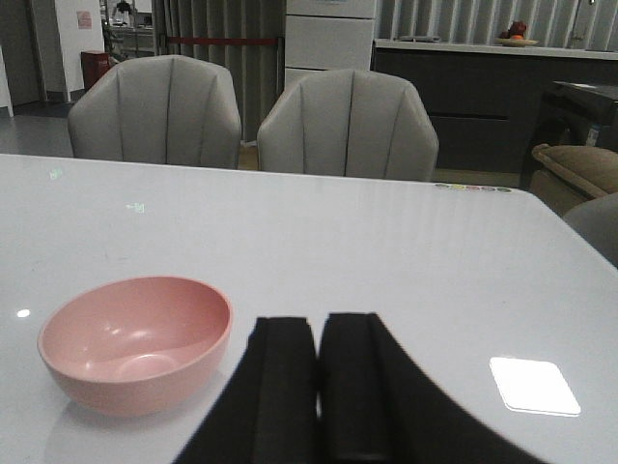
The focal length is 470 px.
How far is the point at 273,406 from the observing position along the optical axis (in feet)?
0.27

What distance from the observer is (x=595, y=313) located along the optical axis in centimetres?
51.2

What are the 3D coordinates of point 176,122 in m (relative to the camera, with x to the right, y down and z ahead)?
(-0.384, -0.291, 1.408)

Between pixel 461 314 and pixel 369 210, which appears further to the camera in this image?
pixel 369 210

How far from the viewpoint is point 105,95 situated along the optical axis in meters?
1.35

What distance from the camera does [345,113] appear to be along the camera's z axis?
1348mm

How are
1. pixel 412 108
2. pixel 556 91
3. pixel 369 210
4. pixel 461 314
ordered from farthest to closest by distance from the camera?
pixel 556 91 → pixel 412 108 → pixel 369 210 → pixel 461 314

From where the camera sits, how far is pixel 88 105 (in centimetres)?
132.0

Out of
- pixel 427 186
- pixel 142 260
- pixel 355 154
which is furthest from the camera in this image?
pixel 355 154

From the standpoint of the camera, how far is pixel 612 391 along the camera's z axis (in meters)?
0.40

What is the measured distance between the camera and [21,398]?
35.7 centimetres

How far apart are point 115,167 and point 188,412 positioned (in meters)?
0.66

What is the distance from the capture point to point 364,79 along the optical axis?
134.5 centimetres

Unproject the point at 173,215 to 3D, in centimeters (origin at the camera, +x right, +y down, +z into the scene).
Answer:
(-19.7, -0.9, 70.5)

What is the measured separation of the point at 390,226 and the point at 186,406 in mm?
426

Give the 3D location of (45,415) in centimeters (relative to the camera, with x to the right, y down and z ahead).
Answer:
(-18.7, 13.9, 34.4)

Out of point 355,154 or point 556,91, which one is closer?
point 355,154

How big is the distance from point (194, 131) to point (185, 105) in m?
0.08

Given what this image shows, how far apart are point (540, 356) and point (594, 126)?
155.3cm

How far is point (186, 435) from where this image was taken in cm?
33.3

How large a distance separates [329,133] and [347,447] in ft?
4.26

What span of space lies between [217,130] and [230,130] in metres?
0.05
